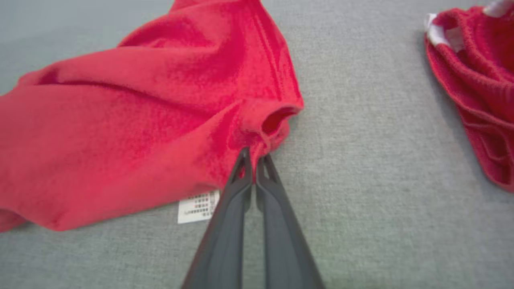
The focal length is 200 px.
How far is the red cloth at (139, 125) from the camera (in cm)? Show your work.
Physical size: about 10.3 cm
Opposite edges: (117, 45), (162, 204)
Size in the image = sqrt((162 - 117)^2 + (204 - 45)^2) = 165 px
Distance from the camera = focal length * physical size / size in the image = 200 * 10.3 / 165 = 12.5 cm
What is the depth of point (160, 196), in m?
0.114
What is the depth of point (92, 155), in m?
0.122
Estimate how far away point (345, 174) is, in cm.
11.5
